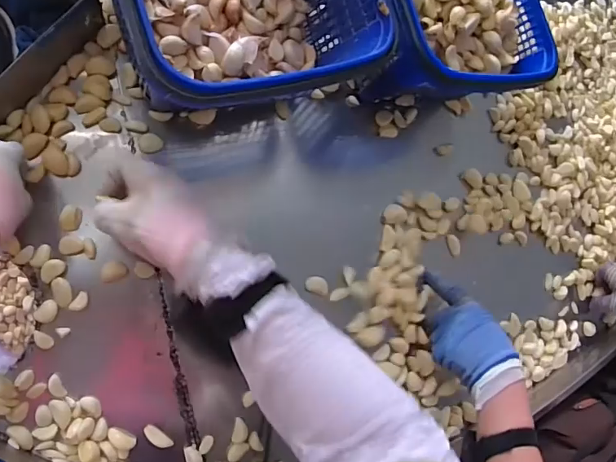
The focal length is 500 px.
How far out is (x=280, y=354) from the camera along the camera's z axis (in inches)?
14.41

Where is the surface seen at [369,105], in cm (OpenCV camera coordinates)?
(7.8, -15.0, 59.7)

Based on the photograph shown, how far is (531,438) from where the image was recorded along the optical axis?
43.8cm

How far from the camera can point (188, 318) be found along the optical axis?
1.372ft

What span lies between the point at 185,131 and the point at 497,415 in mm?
448

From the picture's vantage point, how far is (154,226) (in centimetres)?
37.6

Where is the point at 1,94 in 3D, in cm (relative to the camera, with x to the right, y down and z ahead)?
(-30.3, -13.6, 41.7)

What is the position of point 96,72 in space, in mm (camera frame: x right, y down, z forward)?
(-217, -166, 468)

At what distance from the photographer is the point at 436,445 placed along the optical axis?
33.3 centimetres

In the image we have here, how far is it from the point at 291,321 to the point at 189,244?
0.321ft

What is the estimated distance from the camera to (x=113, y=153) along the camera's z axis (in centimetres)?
47.7

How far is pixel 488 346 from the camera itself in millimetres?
512

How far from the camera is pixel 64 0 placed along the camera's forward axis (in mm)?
422

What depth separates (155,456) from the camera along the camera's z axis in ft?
1.495
